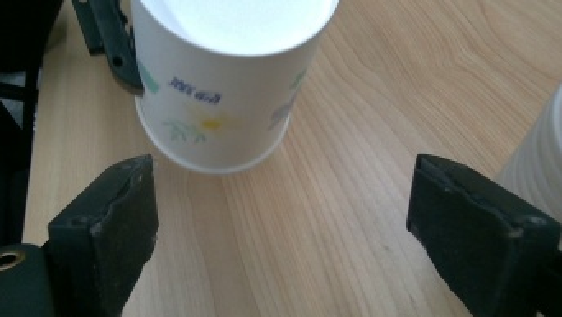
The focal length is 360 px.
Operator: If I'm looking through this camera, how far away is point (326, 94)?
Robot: 24.3 centimeters or so.
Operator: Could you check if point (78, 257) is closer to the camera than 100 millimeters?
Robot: yes
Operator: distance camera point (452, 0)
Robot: Its depth is about 27.1 centimeters.
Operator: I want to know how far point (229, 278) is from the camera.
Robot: Approximately 18.7 centimeters.
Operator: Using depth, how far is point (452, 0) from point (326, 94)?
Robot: My estimate is 12.4 centimeters.
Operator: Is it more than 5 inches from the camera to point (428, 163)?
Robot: no
